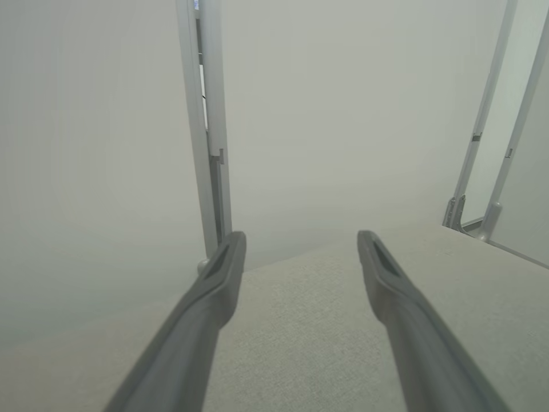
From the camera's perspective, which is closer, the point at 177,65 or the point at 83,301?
the point at 177,65

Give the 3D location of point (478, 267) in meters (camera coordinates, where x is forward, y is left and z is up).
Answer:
(0.442, -0.354, -0.106)

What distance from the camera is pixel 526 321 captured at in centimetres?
32.2

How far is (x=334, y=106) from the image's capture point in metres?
0.717

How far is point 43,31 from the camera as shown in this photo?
1.445 feet

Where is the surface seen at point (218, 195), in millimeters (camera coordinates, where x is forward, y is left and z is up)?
(667, 125, 23)

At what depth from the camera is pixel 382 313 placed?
78 millimetres

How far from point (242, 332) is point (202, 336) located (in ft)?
0.901

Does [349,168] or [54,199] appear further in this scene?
[349,168]

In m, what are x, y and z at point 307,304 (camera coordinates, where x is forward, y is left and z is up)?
(0.358, -0.044, -0.129)

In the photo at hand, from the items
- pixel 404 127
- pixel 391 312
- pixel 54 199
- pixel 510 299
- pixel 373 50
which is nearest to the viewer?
pixel 391 312

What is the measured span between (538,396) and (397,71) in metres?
0.785

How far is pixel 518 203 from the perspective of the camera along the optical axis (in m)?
0.930

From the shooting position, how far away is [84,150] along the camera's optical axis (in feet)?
1.690

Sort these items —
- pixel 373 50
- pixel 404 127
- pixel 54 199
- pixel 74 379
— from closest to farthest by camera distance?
pixel 74 379 → pixel 54 199 → pixel 373 50 → pixel 404 127

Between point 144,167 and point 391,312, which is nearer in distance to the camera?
point 391,312

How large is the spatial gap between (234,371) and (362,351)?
0.134 m

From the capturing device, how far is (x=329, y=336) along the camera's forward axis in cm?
30.7

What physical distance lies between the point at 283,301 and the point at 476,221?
4.003 feet

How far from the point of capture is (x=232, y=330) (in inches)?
12.73

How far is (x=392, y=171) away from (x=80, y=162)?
0.815 meters

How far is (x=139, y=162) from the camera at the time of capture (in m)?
0.561

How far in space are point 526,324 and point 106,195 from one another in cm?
70.2
